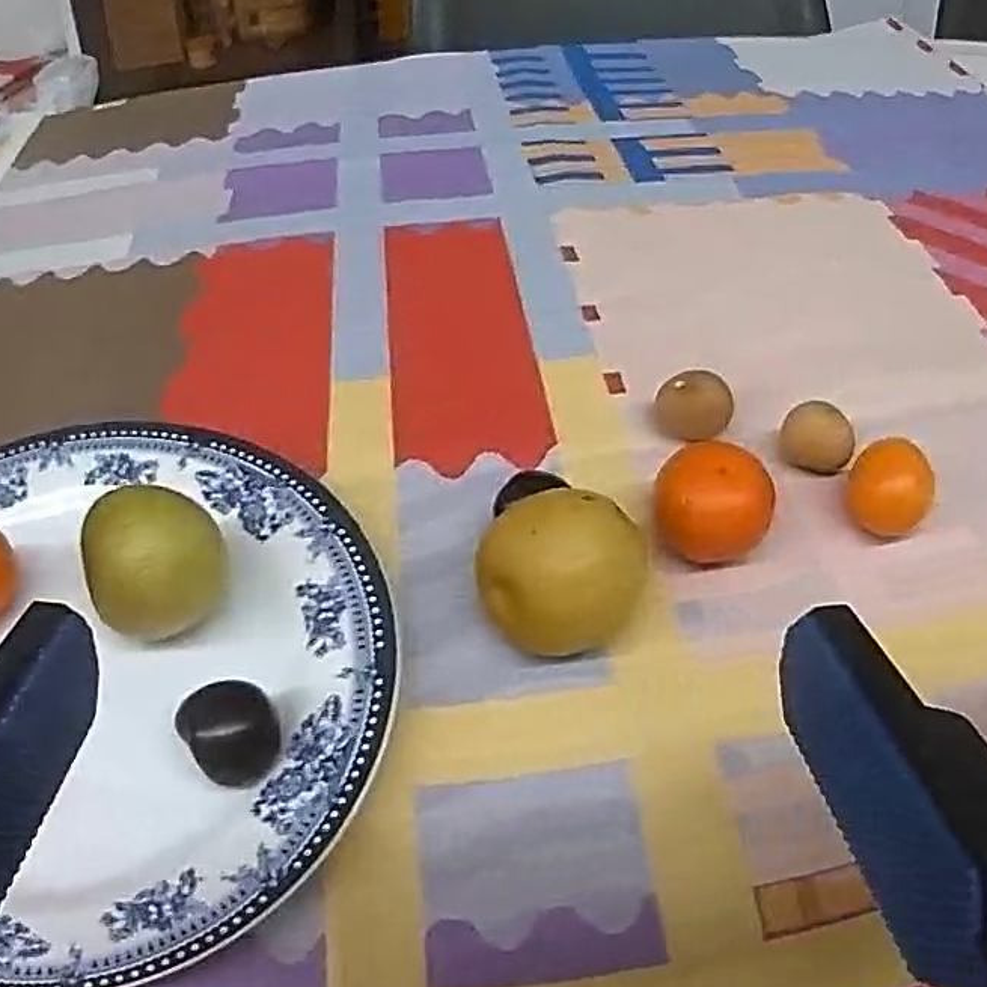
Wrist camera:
> Would nudging the dark plum rightward in the camera's view give it more room from the yellow pear at 559,574?
No.
> If the yellow pear at 559,574 is dragged toward the green pear at 154,561, which side of the yellow pear at 559,574 leads, right or left?
Left.
> To spot the dark plum near the beginning of an edge-to-edge sweep of the photo, should the sweep begin at the right or left edge?
Left.
